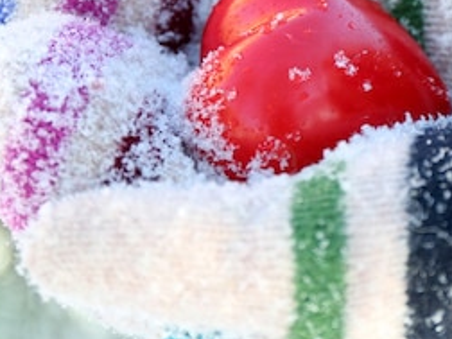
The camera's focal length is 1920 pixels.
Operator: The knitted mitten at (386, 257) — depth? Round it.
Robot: 49 cm.
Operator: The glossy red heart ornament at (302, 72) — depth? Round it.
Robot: 54 cm.
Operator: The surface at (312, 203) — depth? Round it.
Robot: 49 cm.
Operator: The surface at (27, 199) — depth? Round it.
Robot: 51 cm.
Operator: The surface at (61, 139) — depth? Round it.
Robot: 51 cm.
